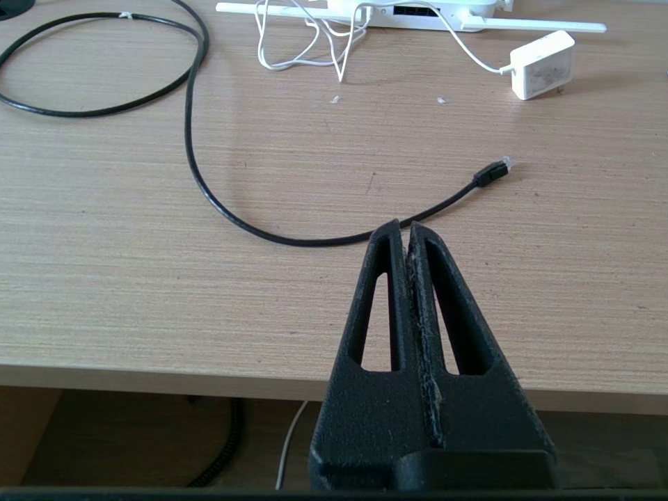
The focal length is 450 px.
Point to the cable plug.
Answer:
(492, 171)

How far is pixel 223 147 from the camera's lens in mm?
406

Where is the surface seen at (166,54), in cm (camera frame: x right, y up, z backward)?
(-17.6, 20.8, -49.2)

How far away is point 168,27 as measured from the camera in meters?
0.524

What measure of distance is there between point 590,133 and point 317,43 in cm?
30.1

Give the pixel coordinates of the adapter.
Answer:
[543, 64]

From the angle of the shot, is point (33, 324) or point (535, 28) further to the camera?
point (535, 28)

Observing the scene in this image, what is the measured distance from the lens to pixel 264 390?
0.286 metres

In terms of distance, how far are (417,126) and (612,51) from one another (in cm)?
27.4

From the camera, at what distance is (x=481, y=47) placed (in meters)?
0.497

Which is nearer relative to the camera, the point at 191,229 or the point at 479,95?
the point at 191,229

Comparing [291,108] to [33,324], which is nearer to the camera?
[33,324]

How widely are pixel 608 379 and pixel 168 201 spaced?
343mm

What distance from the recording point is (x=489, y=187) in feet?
1.230

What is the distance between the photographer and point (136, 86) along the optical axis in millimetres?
460

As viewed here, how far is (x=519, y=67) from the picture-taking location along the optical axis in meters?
0.428

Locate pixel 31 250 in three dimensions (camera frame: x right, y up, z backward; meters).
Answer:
(-0.219, 0.000, -0.342)

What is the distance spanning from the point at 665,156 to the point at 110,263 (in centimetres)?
47.9

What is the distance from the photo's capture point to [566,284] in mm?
318
